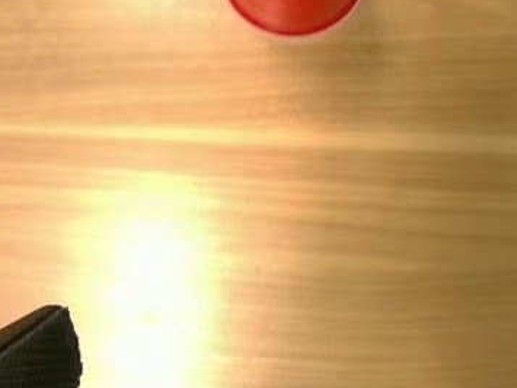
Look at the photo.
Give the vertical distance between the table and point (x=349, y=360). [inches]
~0.0 inches
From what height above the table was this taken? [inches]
~14.1 inches
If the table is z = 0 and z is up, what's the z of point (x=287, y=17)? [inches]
~1.0 inches
